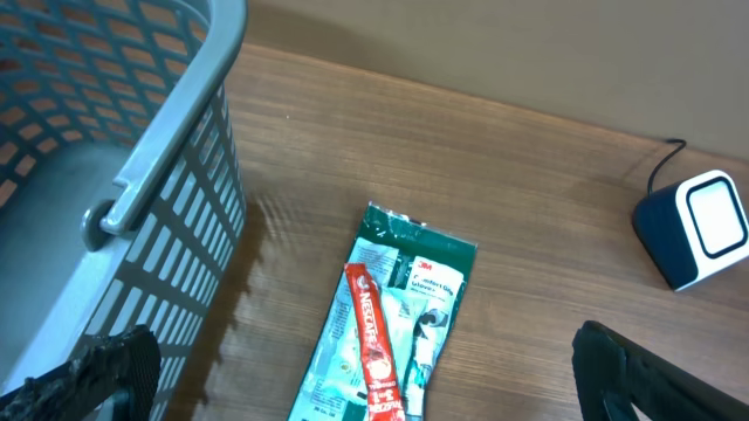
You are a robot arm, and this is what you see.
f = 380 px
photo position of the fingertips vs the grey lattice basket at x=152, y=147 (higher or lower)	Lower.
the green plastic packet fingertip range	34.2 cm.
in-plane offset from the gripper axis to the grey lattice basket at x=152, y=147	9.4 cm left, 2.6 cm up.
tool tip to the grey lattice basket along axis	8.4 cm.
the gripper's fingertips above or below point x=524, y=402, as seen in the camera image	Above.
